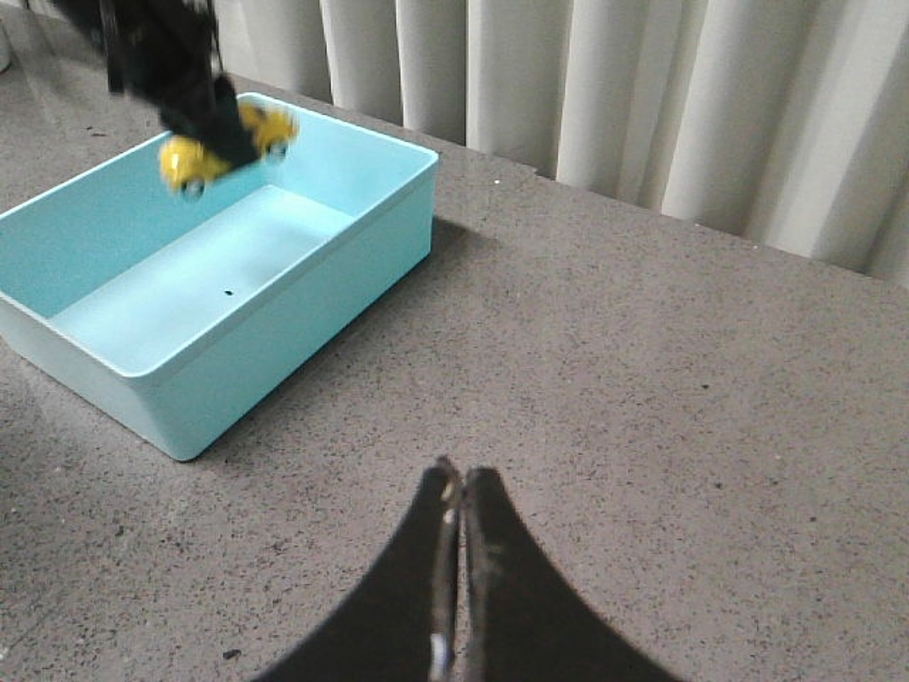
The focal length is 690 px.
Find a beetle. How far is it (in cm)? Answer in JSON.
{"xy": [186, 161], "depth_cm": 50.2}
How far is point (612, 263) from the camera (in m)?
0.650
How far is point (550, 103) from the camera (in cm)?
73.8
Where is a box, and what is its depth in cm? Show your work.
Pixel: (340, 283)
Opposite edges: (51, 376), (343, 122)
Span in the image = √((343 - 51)² + (376 - 122)²) = 387 px
Actual span ≈ 32.2 cm
Distance = focal length · actual span / span in the image = 690 · 32.2 / 387 = 57.4 cm
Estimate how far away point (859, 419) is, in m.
0.508
